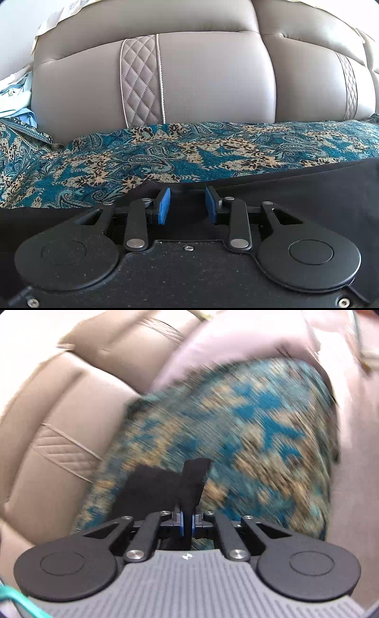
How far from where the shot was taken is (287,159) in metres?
0.217

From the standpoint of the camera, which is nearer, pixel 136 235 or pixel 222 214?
pixel 136 235

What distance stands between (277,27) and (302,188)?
49.5 centimetres

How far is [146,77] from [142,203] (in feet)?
1.029

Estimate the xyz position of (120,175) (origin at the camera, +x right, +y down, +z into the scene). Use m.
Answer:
(-0.091, 0.034, 0.222)

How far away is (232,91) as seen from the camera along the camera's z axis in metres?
0.381

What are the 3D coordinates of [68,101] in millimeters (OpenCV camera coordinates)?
(-288, -116, 342)

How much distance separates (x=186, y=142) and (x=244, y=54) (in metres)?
0.270

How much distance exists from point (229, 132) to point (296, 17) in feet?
1.564

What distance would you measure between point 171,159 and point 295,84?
403 millimetres

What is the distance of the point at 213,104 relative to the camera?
1.251 ft

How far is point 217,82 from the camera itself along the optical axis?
37.0 centimetres

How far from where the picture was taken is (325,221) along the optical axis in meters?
0.117

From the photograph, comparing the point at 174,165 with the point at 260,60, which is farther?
the point at 260,60

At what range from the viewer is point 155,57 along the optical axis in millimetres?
339

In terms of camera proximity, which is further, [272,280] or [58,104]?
[58,104]

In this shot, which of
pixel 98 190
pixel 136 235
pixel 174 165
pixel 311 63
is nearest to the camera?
pixel 136 235

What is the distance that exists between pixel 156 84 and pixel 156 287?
0.361m

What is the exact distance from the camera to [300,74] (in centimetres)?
39.1

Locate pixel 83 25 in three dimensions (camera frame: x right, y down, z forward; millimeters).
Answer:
(-282, -333, 320)

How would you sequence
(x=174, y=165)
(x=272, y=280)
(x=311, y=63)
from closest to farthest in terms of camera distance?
(x=272, y=280), (x=174, y=165), (x=311, y=63)

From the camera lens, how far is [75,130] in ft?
1.181

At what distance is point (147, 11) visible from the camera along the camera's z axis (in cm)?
33.7
